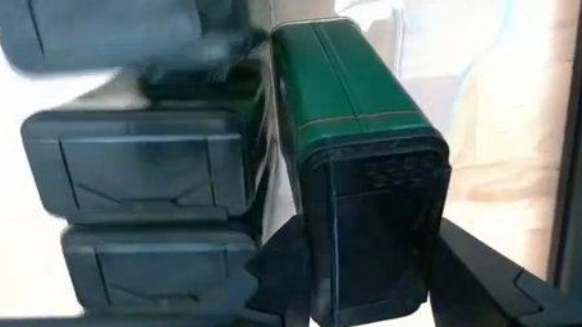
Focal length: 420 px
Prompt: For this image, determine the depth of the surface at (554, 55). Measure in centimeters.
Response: Maybe 18.1 cm.

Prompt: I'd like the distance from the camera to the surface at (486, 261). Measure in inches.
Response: Depth: 2.9 in.

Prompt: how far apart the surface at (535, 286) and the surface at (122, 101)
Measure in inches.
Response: Around 4.1 in, point to point.

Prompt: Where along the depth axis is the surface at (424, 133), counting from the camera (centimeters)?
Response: Roughly 7.9 cm from the viewpoint.

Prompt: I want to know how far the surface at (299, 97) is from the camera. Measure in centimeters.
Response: It's 9.4 cm away.

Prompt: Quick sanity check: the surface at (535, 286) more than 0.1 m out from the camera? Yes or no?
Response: No

